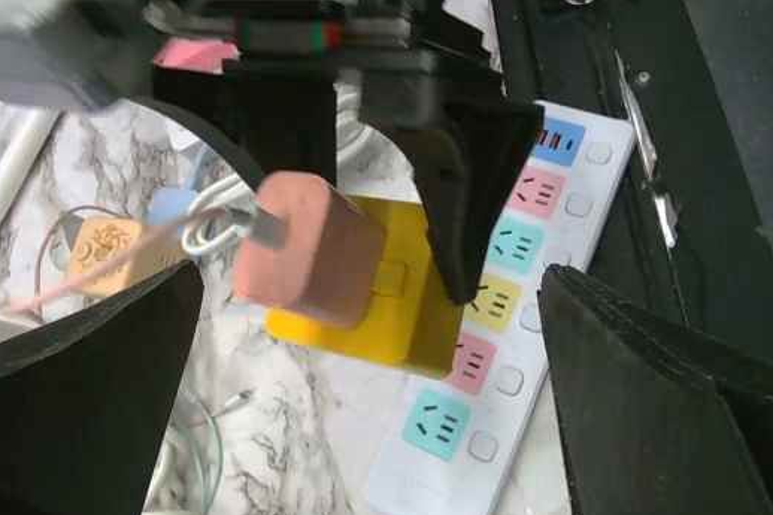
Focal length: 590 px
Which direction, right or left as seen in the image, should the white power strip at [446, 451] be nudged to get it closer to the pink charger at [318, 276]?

left

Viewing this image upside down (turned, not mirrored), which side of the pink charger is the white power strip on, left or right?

left

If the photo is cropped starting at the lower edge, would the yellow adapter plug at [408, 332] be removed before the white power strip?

no

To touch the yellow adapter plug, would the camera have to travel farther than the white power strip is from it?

no

